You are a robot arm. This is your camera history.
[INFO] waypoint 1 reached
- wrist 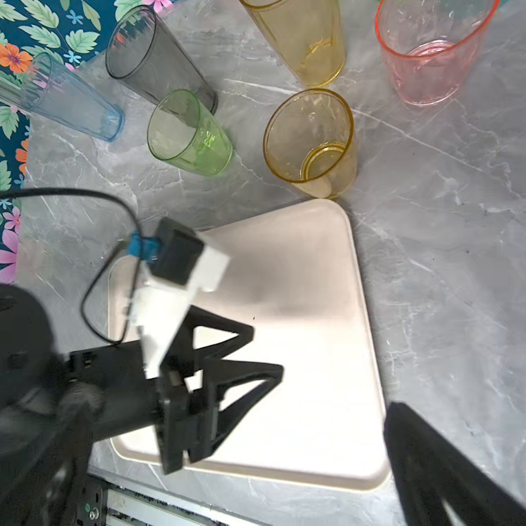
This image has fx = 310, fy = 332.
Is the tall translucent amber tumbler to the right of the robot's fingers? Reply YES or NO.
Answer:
YES
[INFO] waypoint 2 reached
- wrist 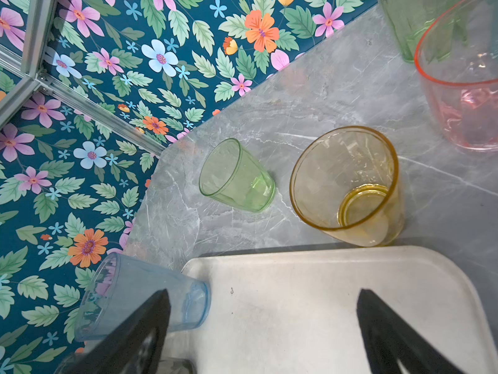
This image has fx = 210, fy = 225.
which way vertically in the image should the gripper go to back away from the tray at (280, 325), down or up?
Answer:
up
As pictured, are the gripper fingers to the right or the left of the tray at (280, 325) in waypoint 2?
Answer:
left
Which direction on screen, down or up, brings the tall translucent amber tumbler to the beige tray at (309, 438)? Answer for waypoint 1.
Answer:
down
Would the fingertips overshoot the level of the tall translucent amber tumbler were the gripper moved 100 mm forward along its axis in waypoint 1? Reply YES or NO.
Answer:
NO
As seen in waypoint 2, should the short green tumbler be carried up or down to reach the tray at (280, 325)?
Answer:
down
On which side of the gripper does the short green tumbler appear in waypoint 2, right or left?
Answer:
left
